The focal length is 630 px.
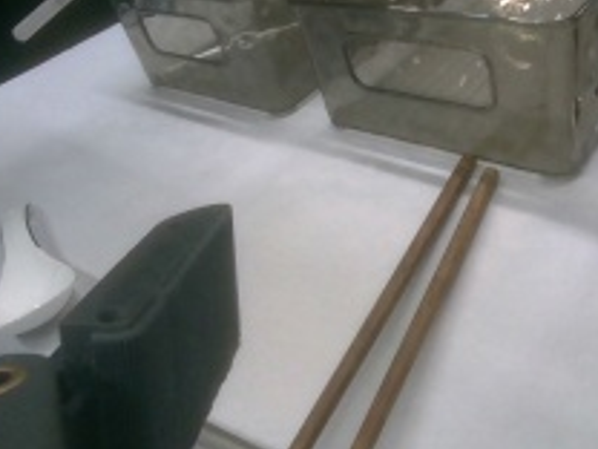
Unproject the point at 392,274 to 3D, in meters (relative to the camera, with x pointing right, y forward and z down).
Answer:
(0.037, 0.244, 0.020)

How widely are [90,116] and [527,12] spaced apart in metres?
0.314

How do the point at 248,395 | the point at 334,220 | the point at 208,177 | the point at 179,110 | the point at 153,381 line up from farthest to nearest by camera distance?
the point at 179,110, the point at 208,177, the point at 334,220, the point at 248,395, the point at 153,381

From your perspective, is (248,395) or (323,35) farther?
(323,35)

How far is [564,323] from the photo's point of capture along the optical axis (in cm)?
21.4

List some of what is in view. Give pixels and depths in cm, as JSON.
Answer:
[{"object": "brown chopsticks", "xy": [409, 343], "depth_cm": 22.1}]

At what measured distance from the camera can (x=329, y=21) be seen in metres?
0.303

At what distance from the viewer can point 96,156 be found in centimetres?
41.5

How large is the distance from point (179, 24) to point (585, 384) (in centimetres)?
31.6

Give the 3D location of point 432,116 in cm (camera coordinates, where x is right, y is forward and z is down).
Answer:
(6.5, 29.7, -5.2)

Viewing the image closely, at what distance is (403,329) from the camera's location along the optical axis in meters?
0.235

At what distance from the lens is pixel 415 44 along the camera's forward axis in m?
0.279

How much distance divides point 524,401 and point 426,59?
0.515 ft

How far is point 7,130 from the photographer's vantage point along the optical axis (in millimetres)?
485

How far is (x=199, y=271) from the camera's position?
0.279 ft

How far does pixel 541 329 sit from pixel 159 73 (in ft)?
1.114

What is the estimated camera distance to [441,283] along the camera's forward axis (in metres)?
0.237

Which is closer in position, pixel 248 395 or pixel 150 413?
pixel 150 413
